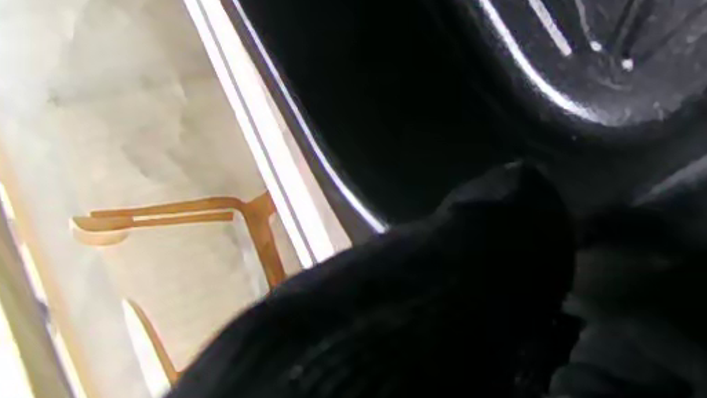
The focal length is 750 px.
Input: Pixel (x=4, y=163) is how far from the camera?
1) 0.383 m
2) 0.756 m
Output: 2) 0.756 m
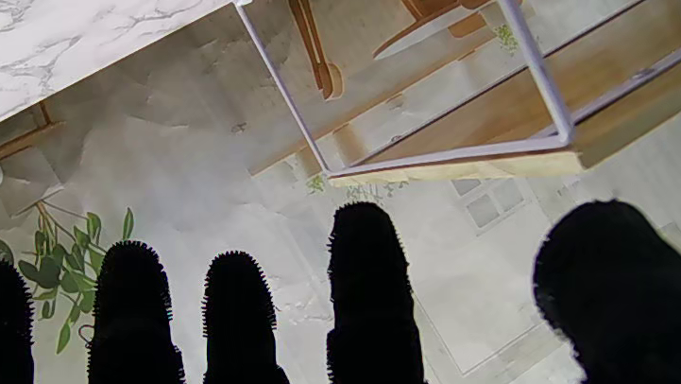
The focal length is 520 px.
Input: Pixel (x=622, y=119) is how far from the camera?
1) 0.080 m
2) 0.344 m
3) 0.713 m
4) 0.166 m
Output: 4) 0.166 m
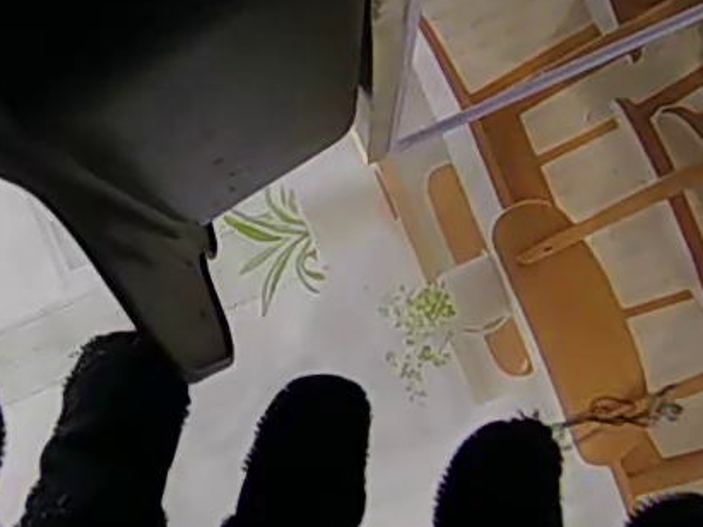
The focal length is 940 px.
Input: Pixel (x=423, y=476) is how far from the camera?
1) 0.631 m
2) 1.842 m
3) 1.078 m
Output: 1) 0.631 m
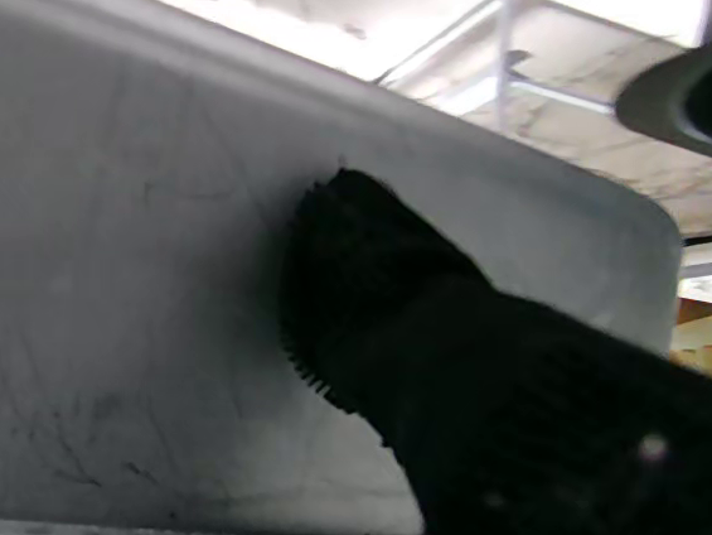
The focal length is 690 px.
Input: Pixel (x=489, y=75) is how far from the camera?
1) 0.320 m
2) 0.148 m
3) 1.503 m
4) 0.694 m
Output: 1) 0.320 m
